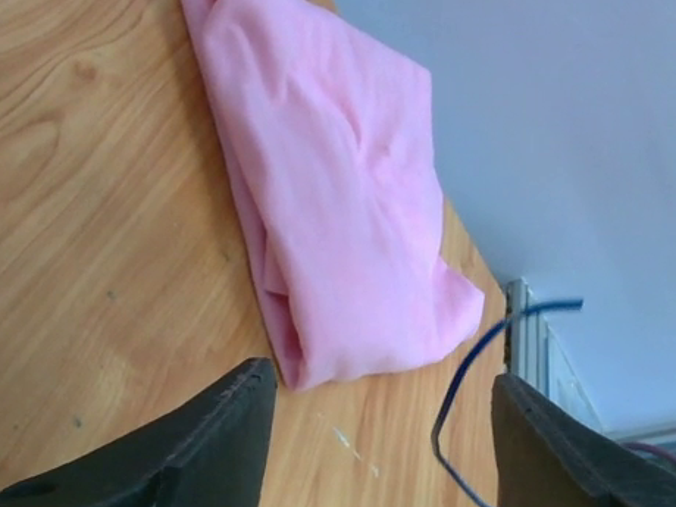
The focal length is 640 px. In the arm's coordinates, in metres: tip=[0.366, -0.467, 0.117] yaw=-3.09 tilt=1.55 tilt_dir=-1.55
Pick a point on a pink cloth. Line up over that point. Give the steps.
Pink cloth: pixel (319, 99)
Where the gripper would land: (108, 471)
Error right in the image: about 0.036 m
Error up in the image: about 0.209 m
Image right, in the arm's axes = (cos(yaw), sin(yaw)) = (cos(-3.09), sin(-3.09)) = (-0.999, -0.052)
Image up, in the arm's axes = (-sin(yaw), cos(yaw)) = (0.052, -0.999)
Move = error right * image right + error up * image up = 0.036 * (-0.999, -0.052) + 0.209 * (0.052, -0.999) = (-0.025, -0.211) m
Goal = tip + move = (0.366, -0.467) + (-0.025, -0.211) = (0.341, -0.678) m
Distance to move = sqrt((-0.025)^2 + (-0.211)^2) = 0.212 m
Lined up already (within 0.02 m)? 0.212 >= 0.02, so no
